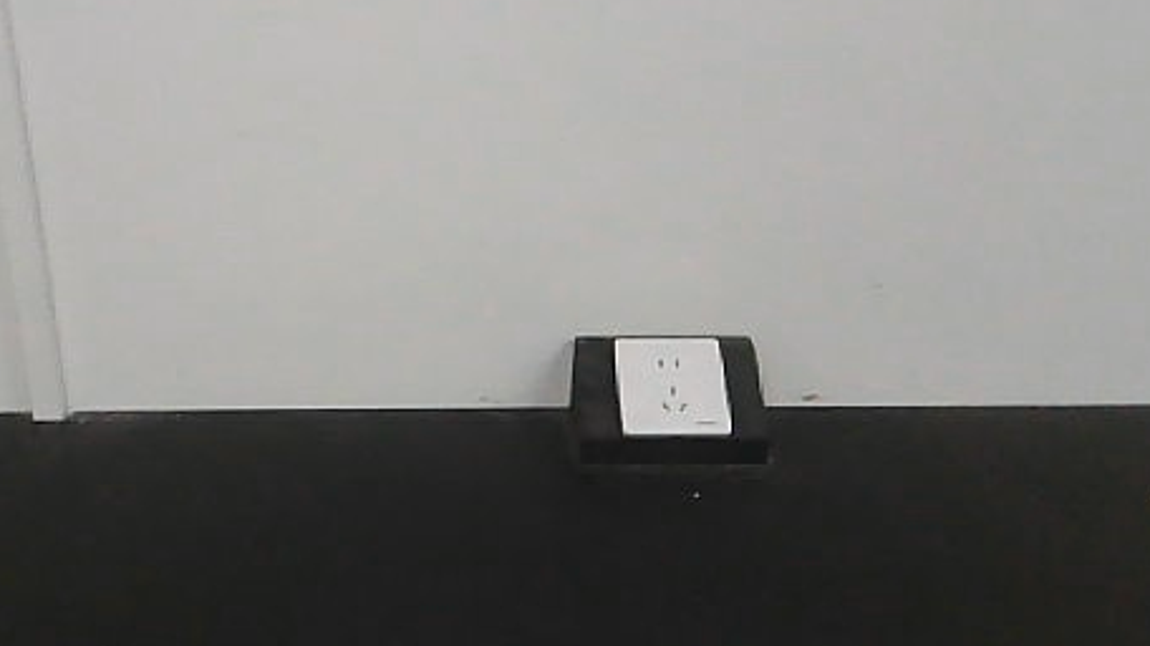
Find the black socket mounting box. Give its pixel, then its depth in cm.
(639, 402), 96.9 cm
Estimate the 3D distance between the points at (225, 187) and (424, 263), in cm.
16.8
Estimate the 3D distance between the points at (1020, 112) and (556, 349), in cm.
40.5
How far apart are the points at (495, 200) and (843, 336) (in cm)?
31.5
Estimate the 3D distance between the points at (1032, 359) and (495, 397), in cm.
45.4
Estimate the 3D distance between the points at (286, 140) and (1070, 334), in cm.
66.6
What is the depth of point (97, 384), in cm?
103.7
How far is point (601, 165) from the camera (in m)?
0.965
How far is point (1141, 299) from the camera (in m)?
1.020
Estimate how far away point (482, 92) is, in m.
0.938
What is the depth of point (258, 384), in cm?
104.1
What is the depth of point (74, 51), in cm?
92.3
